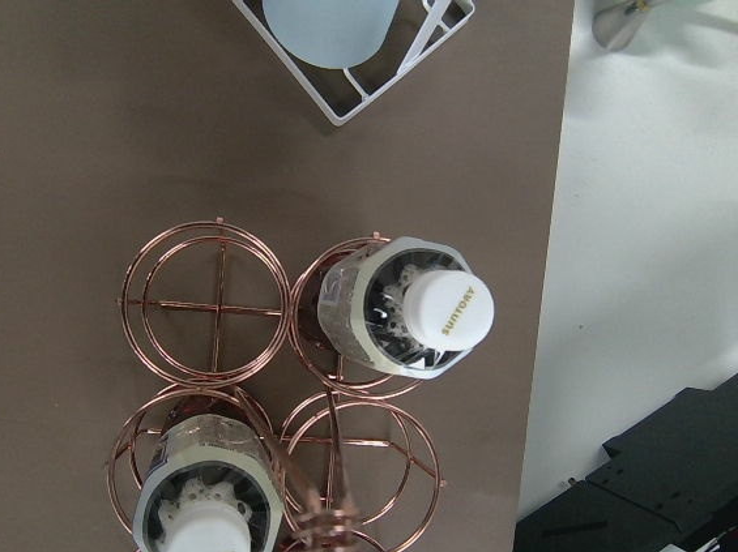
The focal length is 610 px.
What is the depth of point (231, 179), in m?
0.428
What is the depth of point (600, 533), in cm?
44.0
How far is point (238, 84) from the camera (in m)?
0.429
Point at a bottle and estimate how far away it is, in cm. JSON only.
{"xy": [208, 516], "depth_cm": 22.8}
